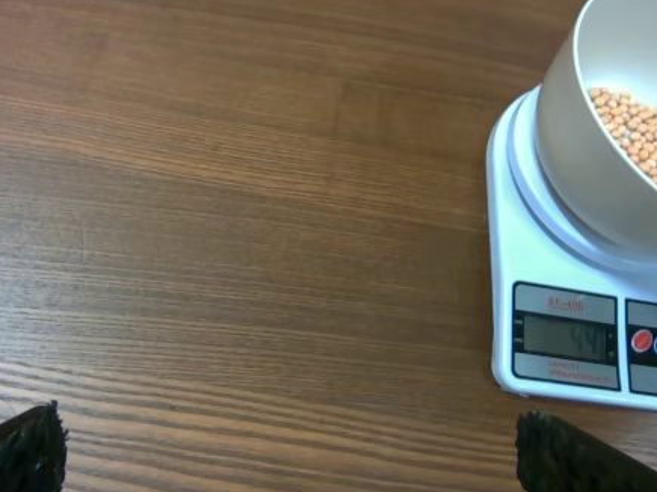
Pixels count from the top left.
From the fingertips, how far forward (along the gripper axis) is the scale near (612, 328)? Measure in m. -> The fingertips would draw even with the scale near (612, 328) after a forward move of 0.169 m.
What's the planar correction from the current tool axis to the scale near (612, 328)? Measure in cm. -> To line the gripper up with the scale near (612, 328) in its own frame, it should move 18.1 cm to the right and 8.7 cm down.
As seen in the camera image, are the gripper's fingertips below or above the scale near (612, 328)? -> In the camera image, the gripper's fingertips are below the scale near (612, 328).
